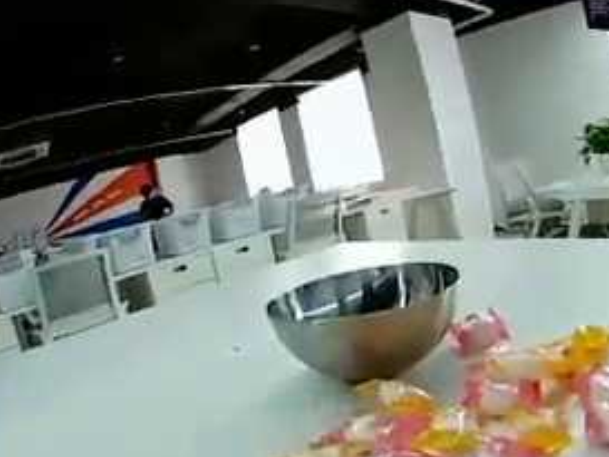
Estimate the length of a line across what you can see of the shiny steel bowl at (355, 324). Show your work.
Actual span: about 16.1 cm
Edge pixels: (280, 339), (454, 310)
Apparent span = sqrt((454 - 280)^2 + (339 - 310)^2) = 176 px
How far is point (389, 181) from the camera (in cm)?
475.6
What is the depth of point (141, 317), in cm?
106.6
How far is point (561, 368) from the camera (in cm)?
35.0
